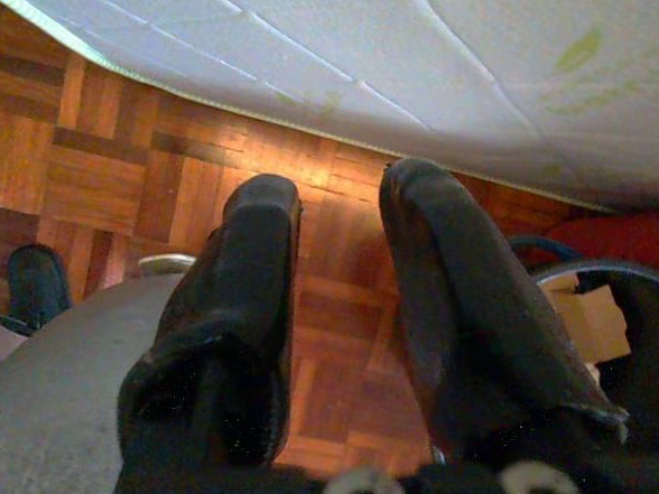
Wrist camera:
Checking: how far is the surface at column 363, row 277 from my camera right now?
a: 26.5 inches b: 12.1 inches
a
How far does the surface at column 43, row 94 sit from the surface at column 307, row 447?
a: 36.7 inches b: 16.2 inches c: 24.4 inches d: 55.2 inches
c
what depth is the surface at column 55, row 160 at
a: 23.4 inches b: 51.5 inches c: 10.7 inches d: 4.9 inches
a
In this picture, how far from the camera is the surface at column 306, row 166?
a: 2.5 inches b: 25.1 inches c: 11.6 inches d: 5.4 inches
b
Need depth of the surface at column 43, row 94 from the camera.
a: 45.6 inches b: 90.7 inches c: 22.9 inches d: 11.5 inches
c
